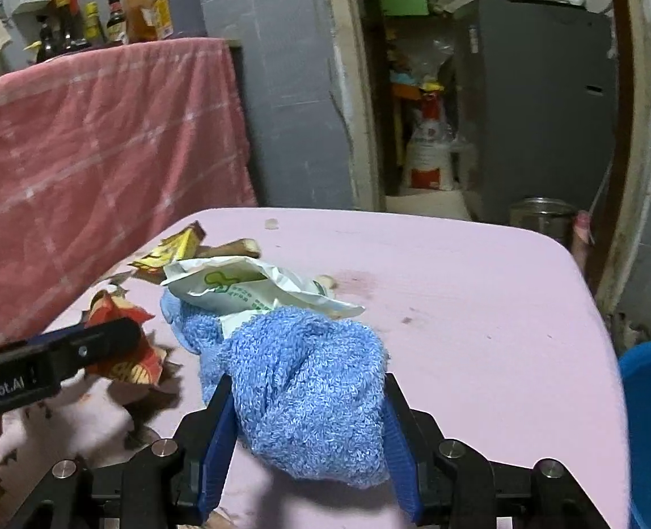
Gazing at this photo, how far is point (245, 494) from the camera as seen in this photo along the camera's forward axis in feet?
0.419

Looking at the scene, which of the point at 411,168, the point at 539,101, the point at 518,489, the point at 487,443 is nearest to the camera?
the point at 518,489

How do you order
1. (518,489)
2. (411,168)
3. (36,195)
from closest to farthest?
(518,489) → (36,195) → (411,168)

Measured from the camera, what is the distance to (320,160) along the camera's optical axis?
2.539 feet

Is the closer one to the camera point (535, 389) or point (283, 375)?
point (283, 375)

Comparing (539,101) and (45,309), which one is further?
(539,101)

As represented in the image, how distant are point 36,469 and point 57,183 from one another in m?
0.289

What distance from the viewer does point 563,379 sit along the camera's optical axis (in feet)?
0.519

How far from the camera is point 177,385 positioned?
0.623 ft

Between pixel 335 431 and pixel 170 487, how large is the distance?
0.176 feet

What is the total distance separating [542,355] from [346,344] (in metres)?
0.140

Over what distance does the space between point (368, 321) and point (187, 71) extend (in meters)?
0.508

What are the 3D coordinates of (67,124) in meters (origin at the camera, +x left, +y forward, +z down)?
(0.284, 0.289, -0.166)

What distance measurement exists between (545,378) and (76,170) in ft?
1.522

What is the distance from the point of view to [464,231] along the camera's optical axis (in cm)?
31.2

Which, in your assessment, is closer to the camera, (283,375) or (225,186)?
(283,375)

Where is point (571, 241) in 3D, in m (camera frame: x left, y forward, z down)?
(-0.733, 0.849, -0.082)

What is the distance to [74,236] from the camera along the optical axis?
31.3 cm

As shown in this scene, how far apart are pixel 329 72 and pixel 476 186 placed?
765mm

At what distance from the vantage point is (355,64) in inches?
25.41

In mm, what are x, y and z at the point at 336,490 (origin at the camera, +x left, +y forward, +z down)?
(-6, 128, 97)

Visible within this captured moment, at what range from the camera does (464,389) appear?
16.8 centimetres

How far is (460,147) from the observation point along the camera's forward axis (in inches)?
56.03
